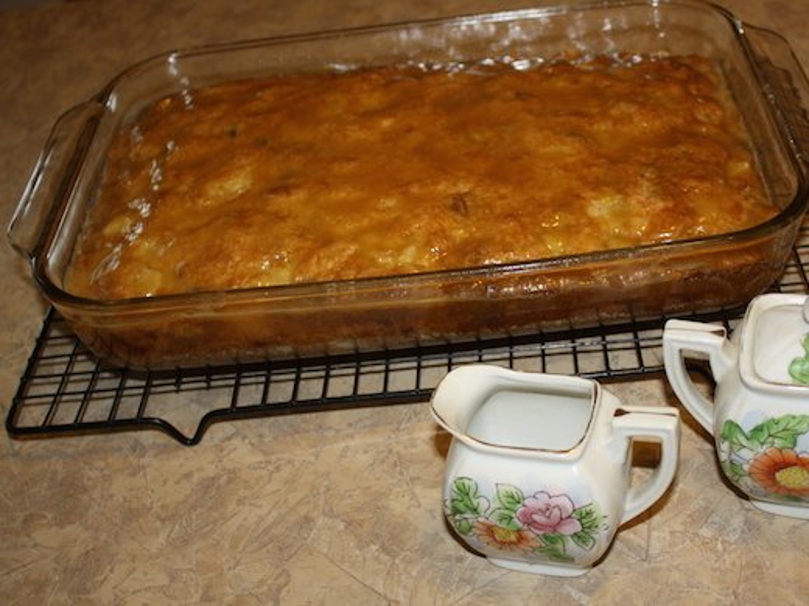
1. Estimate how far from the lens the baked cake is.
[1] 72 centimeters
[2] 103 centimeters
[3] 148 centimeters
1
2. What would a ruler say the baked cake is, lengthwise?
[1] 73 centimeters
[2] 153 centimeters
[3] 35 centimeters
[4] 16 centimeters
3
